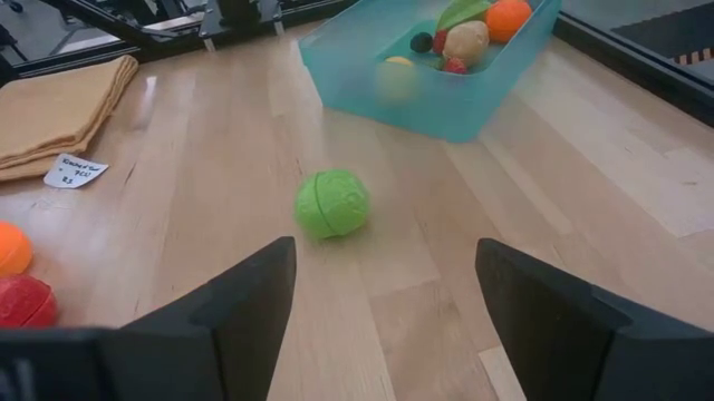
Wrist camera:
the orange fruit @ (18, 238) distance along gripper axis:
6 inches.
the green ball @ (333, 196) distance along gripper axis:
5 inches.
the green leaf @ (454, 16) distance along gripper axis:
14 inches.
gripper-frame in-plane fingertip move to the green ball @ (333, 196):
You'd move 1 inch left and 1 inch down.
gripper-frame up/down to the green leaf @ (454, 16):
4 inches up.
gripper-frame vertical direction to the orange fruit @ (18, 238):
It's down in the gripper's frame.
